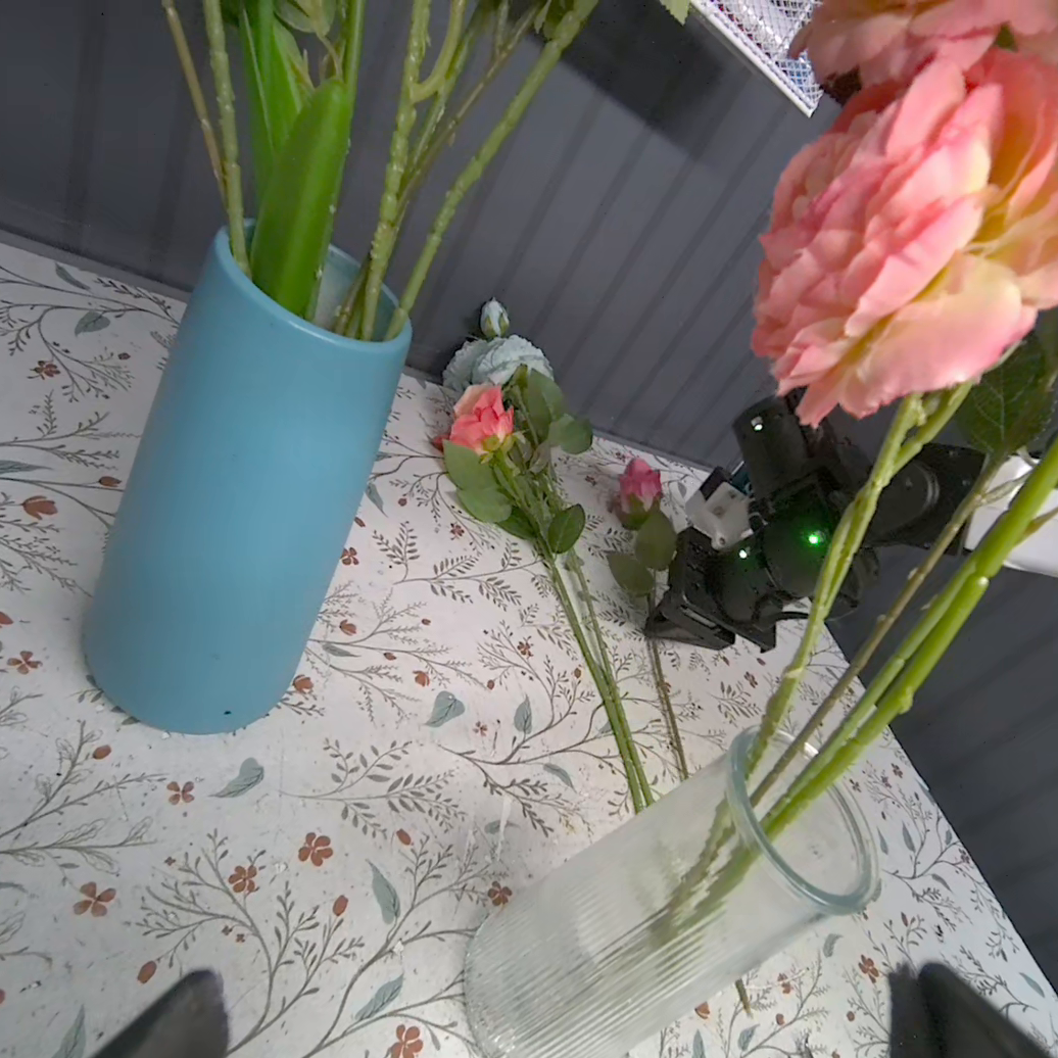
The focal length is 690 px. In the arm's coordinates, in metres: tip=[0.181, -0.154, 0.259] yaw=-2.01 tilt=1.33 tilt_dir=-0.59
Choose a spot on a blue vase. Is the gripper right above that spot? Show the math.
Blue vase: at (239, 510)
Going straight down, the gripper lands: below the picture
Offset right in the picture ≈ -0.077 m
Offset up in the picture ≈ 0.184 m
Picture right, in the arm's axes = (cos(yaw), sin(yaw)) = (cos(-2.01), sin(-2.01)) = (-0.425, -0.905)
Picture up, in the arm's axes = (-sin(yaw), cos(yaw)) = (0.905, -0.425)
Move = offset right × picture right + offset up × picture up = -0.077 × (-0.425, -0.905) + 0.184 × (0.905, -0.425) = (0.199, -0.009) m
New position = tip + move = (0.181, -0.154) + (0.199, -0.009) = (0.380, -0.163) m
Length of the move = √(0.199² + (-0.009)²) = 0.199 m
Lined up (within 0.02 m)? 0.199 ≥ 0.02, so no
